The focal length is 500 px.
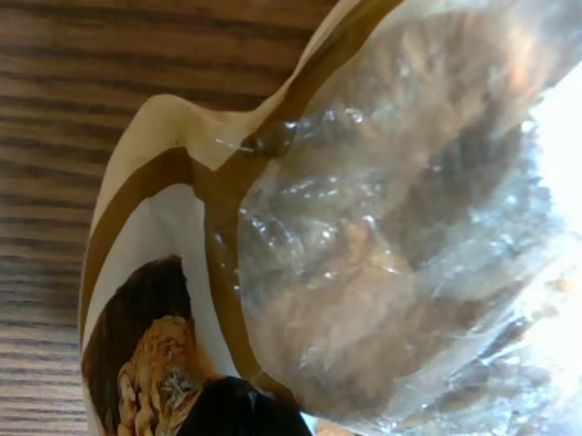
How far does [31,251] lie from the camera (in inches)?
3.07

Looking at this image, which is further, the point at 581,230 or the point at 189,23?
the point at 581,230

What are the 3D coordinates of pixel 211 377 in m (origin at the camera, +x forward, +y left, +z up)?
(0.082, 0.013, -0.027)

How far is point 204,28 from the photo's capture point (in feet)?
0.225

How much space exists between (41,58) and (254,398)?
6.3cm

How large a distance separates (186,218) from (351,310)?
34mm

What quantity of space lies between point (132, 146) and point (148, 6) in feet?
0.066

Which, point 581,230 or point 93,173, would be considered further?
point 581,230

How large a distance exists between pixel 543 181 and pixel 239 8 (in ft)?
0.197

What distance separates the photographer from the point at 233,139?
75 millimetres

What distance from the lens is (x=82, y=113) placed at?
2.78 inches

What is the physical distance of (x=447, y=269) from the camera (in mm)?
92

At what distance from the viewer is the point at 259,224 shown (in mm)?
79

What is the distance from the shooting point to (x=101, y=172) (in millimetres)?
75

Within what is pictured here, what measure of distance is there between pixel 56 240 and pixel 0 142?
0.018 m

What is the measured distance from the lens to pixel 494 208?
0.090m

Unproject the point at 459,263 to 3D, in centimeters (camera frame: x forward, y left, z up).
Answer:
(9.2, -3.0, -0.8)

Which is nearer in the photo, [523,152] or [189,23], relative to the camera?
[189,23]

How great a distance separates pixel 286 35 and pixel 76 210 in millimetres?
42

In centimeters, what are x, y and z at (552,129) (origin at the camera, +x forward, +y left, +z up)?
(8.8, -4.3, 1.5)

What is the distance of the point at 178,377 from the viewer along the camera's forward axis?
3.21 inches
